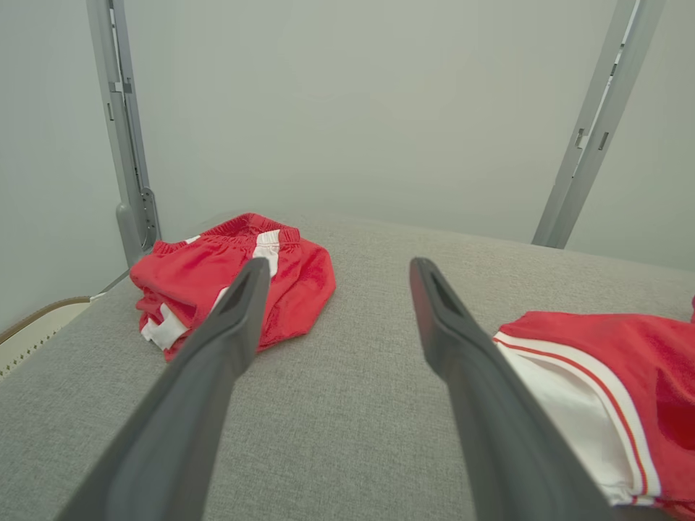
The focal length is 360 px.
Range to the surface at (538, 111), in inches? 27.2 in
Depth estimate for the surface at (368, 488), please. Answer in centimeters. 20.8 cm
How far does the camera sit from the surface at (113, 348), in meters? 0.274 m
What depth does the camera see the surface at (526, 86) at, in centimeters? 67.2 cm
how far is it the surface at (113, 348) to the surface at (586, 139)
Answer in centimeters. 84.5 cm
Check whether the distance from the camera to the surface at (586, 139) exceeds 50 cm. Yes
